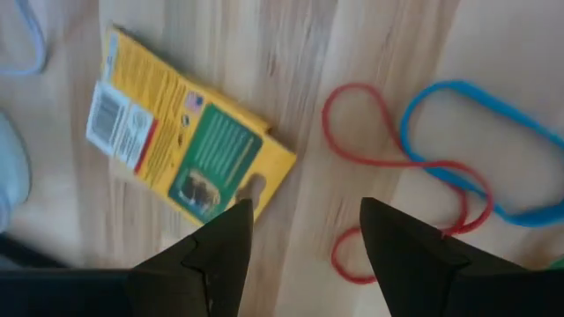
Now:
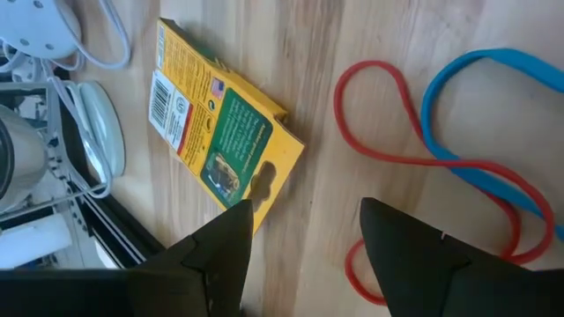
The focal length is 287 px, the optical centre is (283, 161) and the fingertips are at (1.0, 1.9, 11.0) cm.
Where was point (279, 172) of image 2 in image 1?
[269, 182]
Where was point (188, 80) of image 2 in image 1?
[151, 94]
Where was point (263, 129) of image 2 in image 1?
[252, 143]
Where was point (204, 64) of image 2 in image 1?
[176, 78]
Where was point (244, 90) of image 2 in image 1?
[228, 105]
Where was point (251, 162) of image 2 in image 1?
[236, 175]
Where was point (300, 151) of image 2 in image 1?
[293, 160]
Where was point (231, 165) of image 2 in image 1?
[210, 179]
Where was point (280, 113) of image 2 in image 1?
[267, 127]
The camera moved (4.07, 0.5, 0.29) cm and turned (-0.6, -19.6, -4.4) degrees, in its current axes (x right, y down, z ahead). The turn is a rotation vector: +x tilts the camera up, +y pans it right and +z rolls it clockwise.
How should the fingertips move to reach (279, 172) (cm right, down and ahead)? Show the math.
Match in image 1: (269, 182)
Lens distortion: small
With the camera's turn undone = (269, 182) rotated by (0.6, 19.6, 4.4) degrees = (368, 183)
Shift in x = 368 - 279 = 89 px
Pixels from centre = 368 - 283 = 85 px
Depth = (focal length * move right - pixels from centre * move ahead) / shift = (287 * 4.07 - 85 * 0.29) / 89 = (1168.09 - 24.65) / 89 = 1143.44 / 89 = 12.8 cm
Right of the camera = (x - centre x) * depth / focal length = (279 - 283) * 12.8 / 287 = -0.2 cm
Down from the camera = (y - centre y) * depth / focal length = (172 - 161) * 12.8 / 287 = 0.5 cm
Offset = (right, down, depth) - fingertips = (-0.2, 0.5, 12.8) - (1.0, 1.9, 11.0) = (-1.2, -1.4, 1.8) cm
Between the fingers? no
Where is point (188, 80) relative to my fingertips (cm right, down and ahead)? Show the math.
Match in image 1: (151, 94)
Lens distortion: small
With the camera's turn undone = (151, 94) rotated by (0.6, 19.6, 4.4) degrees = (262, 91)
Shift in x = 262 - 188 = 74 px
Pixels from centre = 262 - 283 = -21 px
Depth = (focal length * move right - pixels from centre * move ahead) / shift = (287 * 4.07 - (-21) * 0.29) / 74 = (1168.09 - (-6.09)) / 74 = 1174.18 / 74 = 15.9 cm
Right of the camera = (x - centre x) * depth / focal length = (188 - 283) * 15.9 / 287 = -5.3 cm
Down from the camera = (y - centre y) * depth / focal length = (80 - 161) * 15.9 / 287 = -4.5 cm
Offset = (right, down, depth) - fingertips = (-5.3, -4.5, 15.9) - (1.0, 1.9, 11.0) = (-6.3, -6.4, 4.9) cm
Between the fingers? no
